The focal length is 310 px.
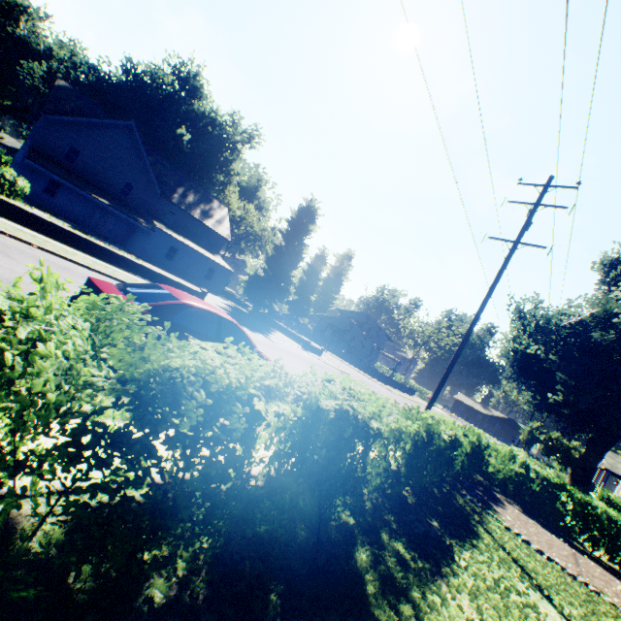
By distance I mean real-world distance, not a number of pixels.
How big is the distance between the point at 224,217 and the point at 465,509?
42.9 metres

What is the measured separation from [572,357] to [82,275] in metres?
31.2

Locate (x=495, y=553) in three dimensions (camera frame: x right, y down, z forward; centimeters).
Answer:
(392, 516, 659)

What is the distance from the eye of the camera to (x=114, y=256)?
15.9 metres

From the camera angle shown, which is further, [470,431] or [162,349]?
[470,431]

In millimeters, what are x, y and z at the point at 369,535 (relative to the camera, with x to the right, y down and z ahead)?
(870, 3329, 4602)

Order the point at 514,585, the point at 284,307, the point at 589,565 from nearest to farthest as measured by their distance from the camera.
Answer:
the point at 514,585
the point at 589,565
the point at 284,307

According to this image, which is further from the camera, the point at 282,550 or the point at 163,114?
the point at 163,114

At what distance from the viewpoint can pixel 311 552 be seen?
3.66 meters

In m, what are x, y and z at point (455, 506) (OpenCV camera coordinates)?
(3.83, 5.16, 8.19)

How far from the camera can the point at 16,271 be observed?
760 centimetres

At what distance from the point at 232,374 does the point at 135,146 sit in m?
37.7

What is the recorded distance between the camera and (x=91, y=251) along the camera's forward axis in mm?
15172

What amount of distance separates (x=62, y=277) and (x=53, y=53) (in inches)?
2806

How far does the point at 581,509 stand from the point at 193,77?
61.6 meters

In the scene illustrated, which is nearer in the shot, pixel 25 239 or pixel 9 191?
pixel 25 239

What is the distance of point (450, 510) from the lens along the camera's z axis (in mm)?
7691

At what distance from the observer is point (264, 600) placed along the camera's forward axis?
9.08ft

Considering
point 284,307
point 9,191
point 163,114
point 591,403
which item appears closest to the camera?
point 9,191

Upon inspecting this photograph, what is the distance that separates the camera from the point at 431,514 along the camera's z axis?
6785 millimetres

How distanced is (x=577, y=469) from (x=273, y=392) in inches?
1426

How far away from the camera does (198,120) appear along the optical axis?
4609 centimetres

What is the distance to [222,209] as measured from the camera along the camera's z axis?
44.3 m
